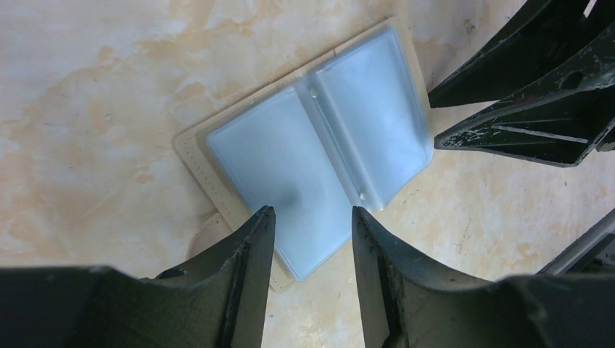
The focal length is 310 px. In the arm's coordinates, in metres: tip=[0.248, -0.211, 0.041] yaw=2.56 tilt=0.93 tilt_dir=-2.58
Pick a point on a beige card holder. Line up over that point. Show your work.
Beige card holder: at (233, 213)
Where the gripper would land: (286, 205)
Gap right in the picture ≈ -0.029 m
Gap up in the picture ≈ -0.003 m
Picture right, in the arm's axes = (cos(yaw), sin(yaw)) = (cos(2.56), sin(2.56)) = (-0.836, 0.549)
Picture up, in the arm's axes = (-sin(yaw), cos(yaw)) = (-0.549, -0.836)
Move = gap right × picture right + gap up × picture up = -0.029 × (-0.836, 0.549) + (-0.003) × (-0.549, -0.836) = (0.026, -0.013) m
New position = tip + move = (0.248, -0.211) + (0.026, -0.013) = (0.274, -0.224) m
Distance to move = √(0.026² + (-0.013)²) = 0.029 m
Lined up before moving (within 0.02 m)? 0.029 ≥ 0.02, so no
